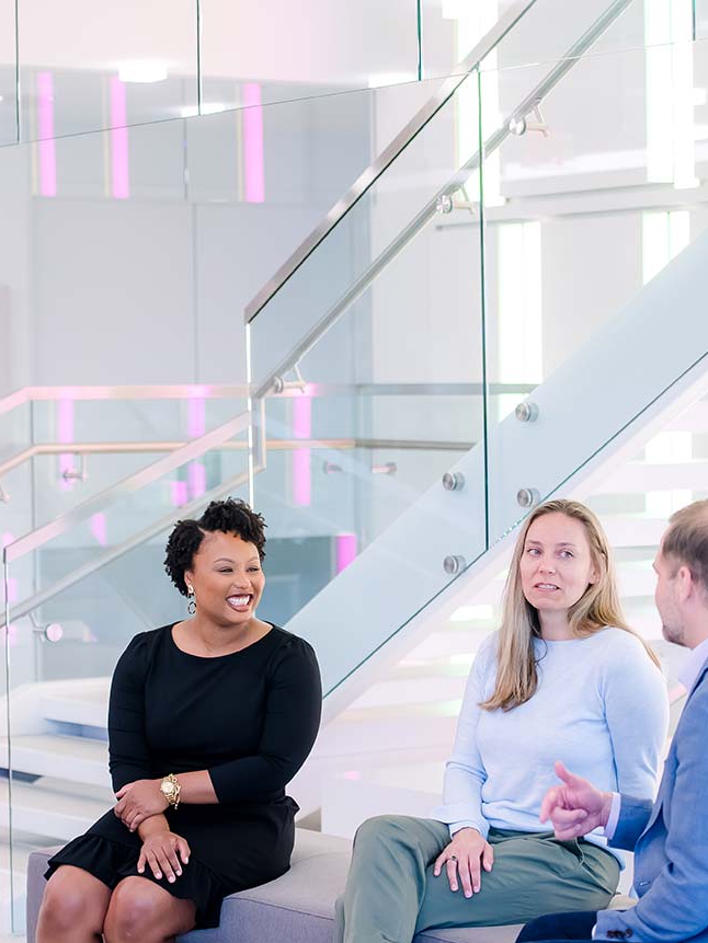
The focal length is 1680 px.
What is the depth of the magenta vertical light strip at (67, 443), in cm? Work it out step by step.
Opposite edges: (64, 399), (71, 487)
True size ≈ 37.6 cm
Apparent size = √((71 − 64)² + (487 − 399)²) = 88 px
Depth = focal length × true size ÷ apparent size = 1680 × 37.6 ÷ 88 = 717.8 cm
